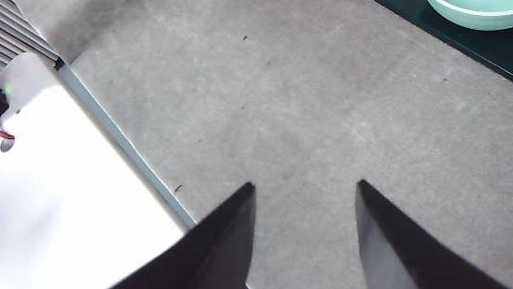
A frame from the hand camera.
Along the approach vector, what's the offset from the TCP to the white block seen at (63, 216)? About 22.8 centimetres, forward only.
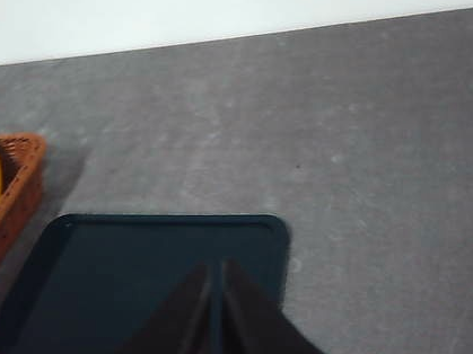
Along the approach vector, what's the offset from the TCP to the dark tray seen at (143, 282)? About 29.6 centimetres, forward only.
